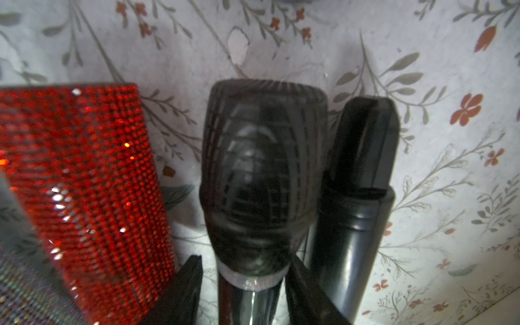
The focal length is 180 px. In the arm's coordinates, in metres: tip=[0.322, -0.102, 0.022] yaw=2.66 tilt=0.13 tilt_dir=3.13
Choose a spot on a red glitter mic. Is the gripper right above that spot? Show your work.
Red glitter mic: pixel (84, 183)
Going straight down, the gripper lands at: (244, 234)
Error right in the picture ≈ -0.054 m
Error up in the picture ≈ 0.055 m
Picture right, in the arm's axes = (cos(yaw), sin(yaw)) = (cos(2.66), sin(2.66)) = (-0.886, 0.463)
Picture up, in the arm's axes = (-sin(yaw), cos(yaw)) = (-0.463, -0.886)
Move = error right × picture right + error up × picture up = -0.054 × (-0.886, 0.463) + 0.055 × (-0.463, -0.886) = (0.022, -0.074) m
Goal = tip + move = (0.322, -0.102) + (0.022, -0.074) = (0.344, -0.176) m
Distance to move = √(0.022² + (-0.074)²) = 0.077 m
Lined up (within 0.02 m)? 0.077 ≥ 0.02, so no
